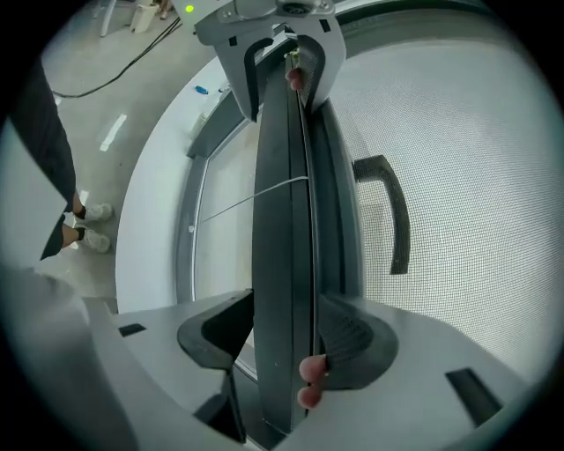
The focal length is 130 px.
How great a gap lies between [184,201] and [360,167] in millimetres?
744

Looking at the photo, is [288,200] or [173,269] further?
[173,269]

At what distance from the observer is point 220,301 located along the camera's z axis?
73 mm

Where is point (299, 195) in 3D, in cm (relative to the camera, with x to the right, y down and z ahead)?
(1.4, -2.8, 12.3)

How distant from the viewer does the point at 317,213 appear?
0.388 ft

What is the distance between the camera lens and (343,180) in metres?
0.11

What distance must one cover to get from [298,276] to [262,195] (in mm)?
100

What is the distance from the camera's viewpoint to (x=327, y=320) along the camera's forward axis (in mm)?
82

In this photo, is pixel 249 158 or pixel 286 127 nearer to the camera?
pixel 286 127

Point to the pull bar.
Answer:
(402,216)

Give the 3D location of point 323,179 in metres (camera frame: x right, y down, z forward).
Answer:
(0.038, -0.045, 0.121)

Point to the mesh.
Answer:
(459, 176)

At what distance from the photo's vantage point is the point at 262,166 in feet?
0.56

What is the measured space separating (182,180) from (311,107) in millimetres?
750

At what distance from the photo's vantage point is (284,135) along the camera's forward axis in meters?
0.15

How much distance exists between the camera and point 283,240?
0.13 meters

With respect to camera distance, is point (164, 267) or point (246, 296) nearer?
point (246, 296)

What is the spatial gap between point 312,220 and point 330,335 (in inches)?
3.61

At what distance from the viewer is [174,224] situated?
0.55 meters
